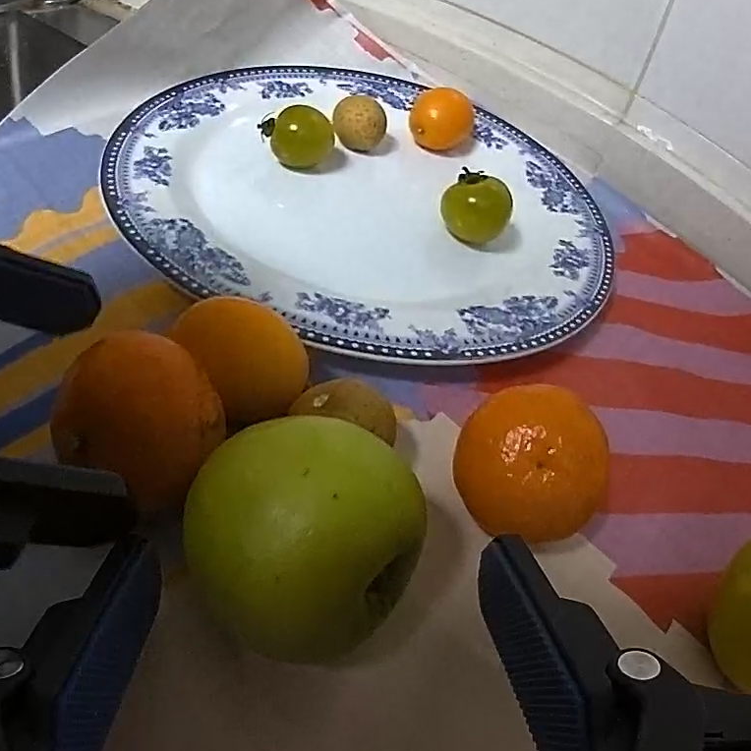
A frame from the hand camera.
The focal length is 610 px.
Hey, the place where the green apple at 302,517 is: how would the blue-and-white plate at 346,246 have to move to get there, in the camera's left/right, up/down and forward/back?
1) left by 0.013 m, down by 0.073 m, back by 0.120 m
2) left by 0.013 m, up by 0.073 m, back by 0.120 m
1
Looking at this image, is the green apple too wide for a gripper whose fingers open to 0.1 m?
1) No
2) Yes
1
